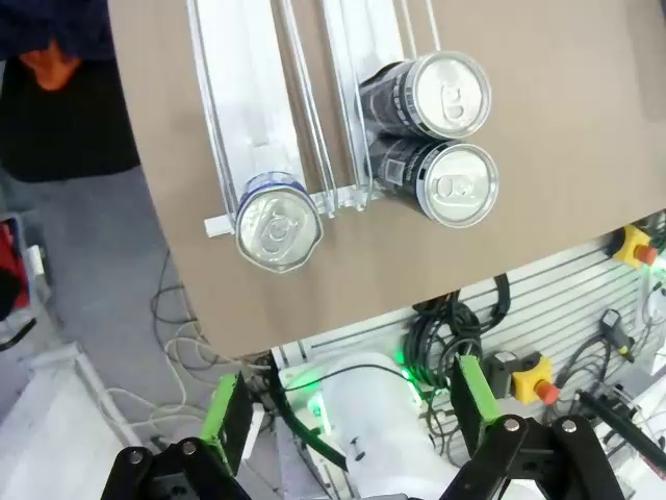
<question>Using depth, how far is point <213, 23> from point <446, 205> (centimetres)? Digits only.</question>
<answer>25.9</answer>
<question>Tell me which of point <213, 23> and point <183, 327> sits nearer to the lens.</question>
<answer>point <213, 23></answer>
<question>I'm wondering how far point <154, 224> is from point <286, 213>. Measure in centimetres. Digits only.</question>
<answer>115.4</answer>
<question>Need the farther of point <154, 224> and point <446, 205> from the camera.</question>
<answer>point <154, 224></answer>
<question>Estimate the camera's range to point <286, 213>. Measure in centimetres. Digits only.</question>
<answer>21.2</answer>
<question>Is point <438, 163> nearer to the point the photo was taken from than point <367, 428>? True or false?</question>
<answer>True.</answer>
